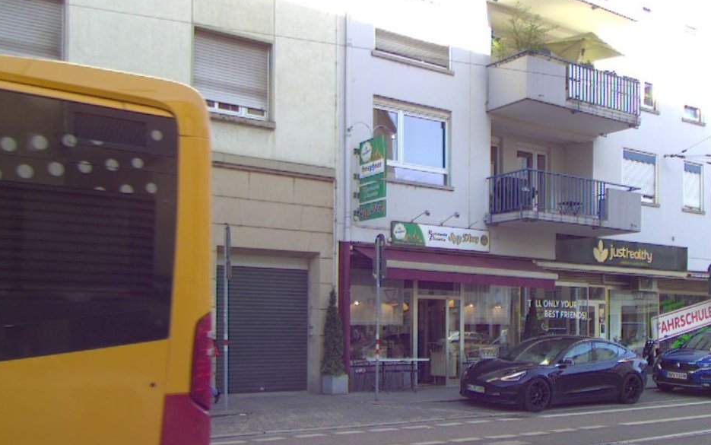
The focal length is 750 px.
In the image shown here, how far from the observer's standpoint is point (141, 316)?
188 inches

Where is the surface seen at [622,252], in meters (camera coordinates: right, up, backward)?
(7.91, -0.86, -22.13)

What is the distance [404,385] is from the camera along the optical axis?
16.9m

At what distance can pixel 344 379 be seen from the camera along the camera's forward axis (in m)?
16.3

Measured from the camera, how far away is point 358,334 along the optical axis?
17.8m

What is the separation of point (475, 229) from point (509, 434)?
372 inches

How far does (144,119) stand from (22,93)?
0.72 meters

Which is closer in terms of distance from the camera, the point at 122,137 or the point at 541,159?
the point at 122,137

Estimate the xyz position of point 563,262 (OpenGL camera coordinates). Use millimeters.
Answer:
(5824, -1104, -20864)

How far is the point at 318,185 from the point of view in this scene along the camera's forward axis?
1666 centimetres

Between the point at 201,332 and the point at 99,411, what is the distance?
80 cm

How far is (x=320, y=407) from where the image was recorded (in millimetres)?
13066

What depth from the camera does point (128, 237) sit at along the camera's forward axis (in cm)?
493

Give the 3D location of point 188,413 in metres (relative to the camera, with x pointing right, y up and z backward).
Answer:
(-1.10, -1.20, -4.83)

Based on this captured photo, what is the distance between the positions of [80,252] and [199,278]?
816 millimetres

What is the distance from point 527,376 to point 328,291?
4640 millimetres

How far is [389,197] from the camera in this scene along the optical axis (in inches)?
698

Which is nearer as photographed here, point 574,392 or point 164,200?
point 164,200

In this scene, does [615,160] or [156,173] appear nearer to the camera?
[156,173]

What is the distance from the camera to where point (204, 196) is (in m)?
5.16

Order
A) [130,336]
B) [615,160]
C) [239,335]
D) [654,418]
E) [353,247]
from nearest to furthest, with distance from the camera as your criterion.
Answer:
[130,336]
[239,335]
[654,418]
[353,247]
[615,160]

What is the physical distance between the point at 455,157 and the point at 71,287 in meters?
15.1

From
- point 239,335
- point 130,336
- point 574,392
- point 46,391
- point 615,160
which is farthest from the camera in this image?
point 615,160
